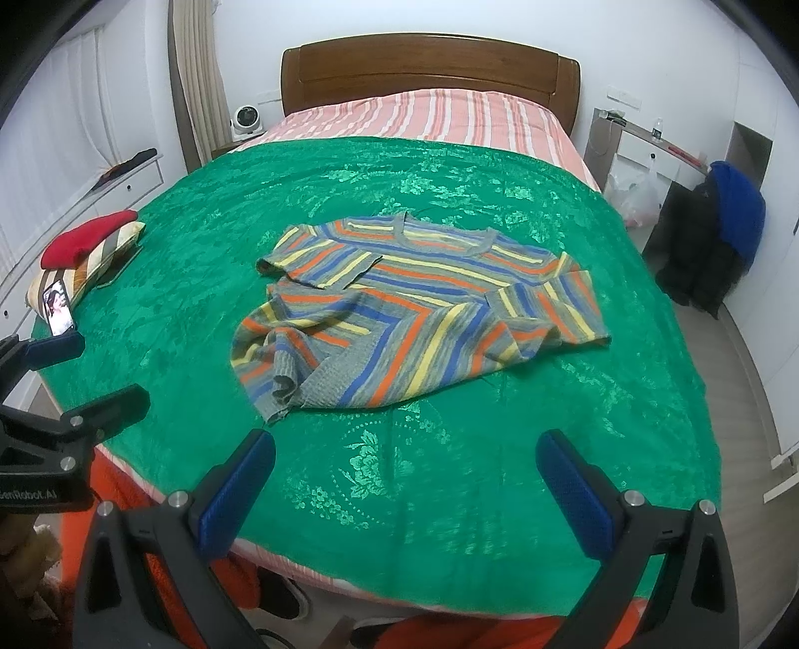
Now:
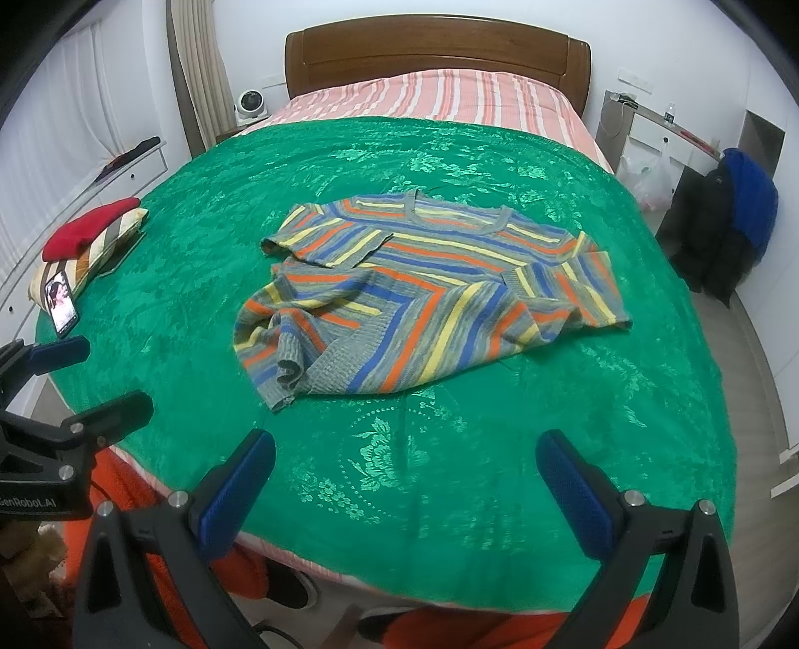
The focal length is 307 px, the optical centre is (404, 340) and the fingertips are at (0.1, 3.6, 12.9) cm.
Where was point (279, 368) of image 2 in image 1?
[274, 383]
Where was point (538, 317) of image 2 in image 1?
[518, 336]
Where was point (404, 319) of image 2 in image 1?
[391, 339]
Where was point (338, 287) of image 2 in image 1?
[330, 308]
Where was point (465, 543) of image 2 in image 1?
[449, 548]
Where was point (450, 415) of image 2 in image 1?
[434, 428]
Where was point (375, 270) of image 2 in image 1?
[365, 292]
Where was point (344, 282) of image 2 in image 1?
[336, 303]
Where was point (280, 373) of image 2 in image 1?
[275, 388]
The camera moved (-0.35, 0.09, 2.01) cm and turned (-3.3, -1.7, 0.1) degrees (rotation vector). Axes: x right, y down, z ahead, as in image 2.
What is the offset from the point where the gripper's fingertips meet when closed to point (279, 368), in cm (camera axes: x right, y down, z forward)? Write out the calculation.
Same point in image 1: (274, 383)
Lens distortion: small
Corrected for the turn = (274, 383) rotated by (3.3, 1.7, -0.1) degrees = (285, 365)
Disparity in x = 285 - 279 = 6 px, too small to triangulate
Estimated depth ≈ 27.6 cm
Right of the camera ≈ -12.0 cm
Down from the camera ≈ 2.6 cm
Offset = (right, down, depth) - fingertips = (-12.0, 2.6, 27.6) - (0.1, 3.6, 12.9) = (-12.1, -1.0, 14.7) cm
Between the fingers? no
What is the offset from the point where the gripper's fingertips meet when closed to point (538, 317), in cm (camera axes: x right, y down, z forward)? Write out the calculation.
Same point in image 1: (518, 336)
Lens distortion: small
Corrected for the turn = (518, 336) rotated by (3.3, 1.7, -0.1) degrees = (529, 318)
Disparity in x = 529 - 538 = -9 px, too small to triangulate
Estimated depth ≈ 28.6 cm
Right of the camera ≈ 13.4 cm
Down from the camera ≈ -2.3 cm
Offset = (right, down, depth) - fingertips = (13.4, -2.3, 28.6) - (0.1, 3.6, 12.9) = (13.3, -5.9, 15.7) cm
Between the fingers? no
